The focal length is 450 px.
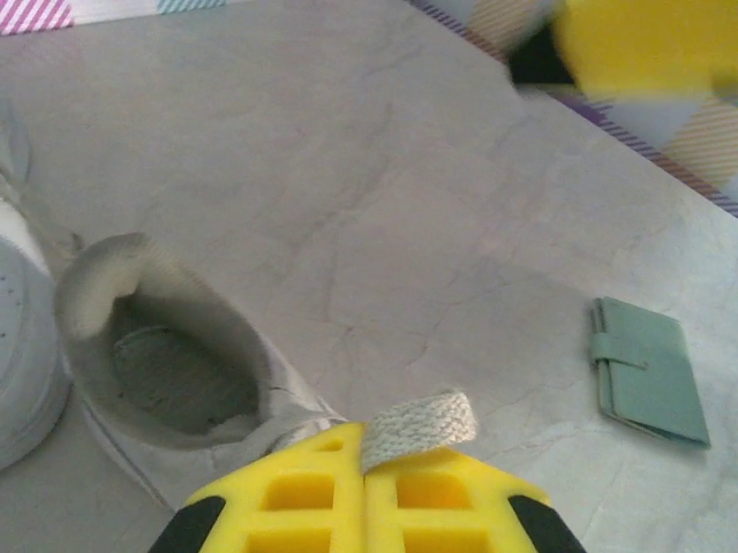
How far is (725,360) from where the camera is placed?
1.240 ft

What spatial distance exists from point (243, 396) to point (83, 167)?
233mm

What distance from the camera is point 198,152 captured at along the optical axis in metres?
0.381

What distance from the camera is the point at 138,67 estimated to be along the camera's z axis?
43.4cm

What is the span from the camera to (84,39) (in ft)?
1.447

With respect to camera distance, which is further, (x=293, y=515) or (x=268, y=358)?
(x=268, y=358)

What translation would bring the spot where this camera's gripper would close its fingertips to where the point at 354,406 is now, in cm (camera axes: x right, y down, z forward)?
(-0.6, 4.4, 18.6)

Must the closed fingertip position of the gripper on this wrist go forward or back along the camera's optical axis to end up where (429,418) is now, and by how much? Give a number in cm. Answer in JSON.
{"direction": "back", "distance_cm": 2.3}

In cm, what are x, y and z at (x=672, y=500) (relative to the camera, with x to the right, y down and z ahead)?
(20.0, 14.3, 28.8)

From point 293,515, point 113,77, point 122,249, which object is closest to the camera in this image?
point 293,515

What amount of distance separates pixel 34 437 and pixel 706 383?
454mm

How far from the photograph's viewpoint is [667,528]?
0.908ft

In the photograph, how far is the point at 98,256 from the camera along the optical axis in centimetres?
17.2

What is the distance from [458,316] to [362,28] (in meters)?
0.449

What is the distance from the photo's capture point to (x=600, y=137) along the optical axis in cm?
56.7

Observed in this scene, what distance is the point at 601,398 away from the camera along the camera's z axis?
12.37 inches

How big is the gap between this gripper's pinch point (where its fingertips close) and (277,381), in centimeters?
8.9

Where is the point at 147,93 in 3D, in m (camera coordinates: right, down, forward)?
(-0.198, -0.169, 0.413)

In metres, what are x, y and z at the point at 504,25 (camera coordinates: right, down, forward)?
(0.216, -0.384, 0.683)

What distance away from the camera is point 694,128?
57.3cm

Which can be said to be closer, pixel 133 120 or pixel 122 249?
pixel 122 249

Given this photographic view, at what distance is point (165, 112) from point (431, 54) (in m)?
0.362

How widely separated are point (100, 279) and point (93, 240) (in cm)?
16.1

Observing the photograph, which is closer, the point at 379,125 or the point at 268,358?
the point at 268,358

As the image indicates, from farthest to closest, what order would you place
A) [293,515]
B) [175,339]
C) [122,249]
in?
1. [175,339]
2. [122,249]
3. [293,515]

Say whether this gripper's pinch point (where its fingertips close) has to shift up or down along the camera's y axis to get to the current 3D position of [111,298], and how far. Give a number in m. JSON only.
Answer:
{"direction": "up", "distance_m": 0.027}

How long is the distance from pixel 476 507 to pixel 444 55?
64.2cm
